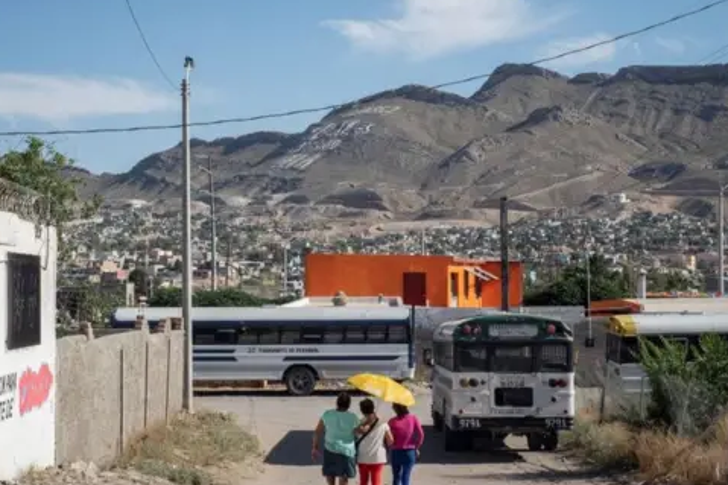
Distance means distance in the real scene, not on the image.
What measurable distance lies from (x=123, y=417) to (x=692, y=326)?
621 inches

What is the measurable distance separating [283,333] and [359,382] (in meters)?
23.7

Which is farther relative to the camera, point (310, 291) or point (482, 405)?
point (310, 291)

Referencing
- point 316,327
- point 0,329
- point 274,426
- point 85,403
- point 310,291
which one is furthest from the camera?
point 310,291

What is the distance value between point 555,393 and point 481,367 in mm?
1482

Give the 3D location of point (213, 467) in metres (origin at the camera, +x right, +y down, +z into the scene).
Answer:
(-2.44, 3.65, 20.62)

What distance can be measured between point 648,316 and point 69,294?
615 inches

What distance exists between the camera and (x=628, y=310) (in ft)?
118

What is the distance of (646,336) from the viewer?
3090 cm

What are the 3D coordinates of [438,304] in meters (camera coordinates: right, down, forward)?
(3.52, 2.94, 59.81)

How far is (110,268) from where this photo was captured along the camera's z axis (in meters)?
73.3

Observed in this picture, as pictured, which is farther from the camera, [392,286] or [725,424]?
[392,286]

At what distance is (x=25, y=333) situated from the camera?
1553 cm

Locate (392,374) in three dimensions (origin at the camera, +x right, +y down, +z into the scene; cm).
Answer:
(93, 427, 4091)

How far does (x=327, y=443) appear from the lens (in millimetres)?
15883

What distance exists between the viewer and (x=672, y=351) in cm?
2204

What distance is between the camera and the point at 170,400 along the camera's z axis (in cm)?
2775

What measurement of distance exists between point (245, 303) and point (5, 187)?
4407cm

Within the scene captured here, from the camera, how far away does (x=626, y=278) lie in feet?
220

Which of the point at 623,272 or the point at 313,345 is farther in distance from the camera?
the point at 623,272

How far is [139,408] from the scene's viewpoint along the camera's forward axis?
2296cm

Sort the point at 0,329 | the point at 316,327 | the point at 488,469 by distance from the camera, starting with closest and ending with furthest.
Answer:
the point at 0,329, the point at 488,469, the point at 316,327

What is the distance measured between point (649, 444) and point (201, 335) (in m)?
22.5
